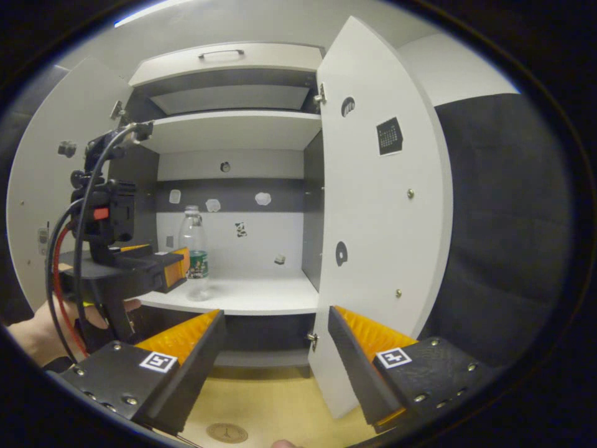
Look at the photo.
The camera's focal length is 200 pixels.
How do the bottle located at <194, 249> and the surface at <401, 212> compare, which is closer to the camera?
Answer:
surface at <401, 212>
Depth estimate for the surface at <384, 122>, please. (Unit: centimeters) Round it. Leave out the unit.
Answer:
18
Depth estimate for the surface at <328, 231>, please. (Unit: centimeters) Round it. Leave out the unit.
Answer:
35
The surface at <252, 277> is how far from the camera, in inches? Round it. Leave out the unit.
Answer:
21
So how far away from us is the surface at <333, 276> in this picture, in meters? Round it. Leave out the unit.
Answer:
0.33
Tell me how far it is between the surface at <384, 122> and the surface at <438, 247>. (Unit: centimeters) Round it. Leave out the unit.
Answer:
15
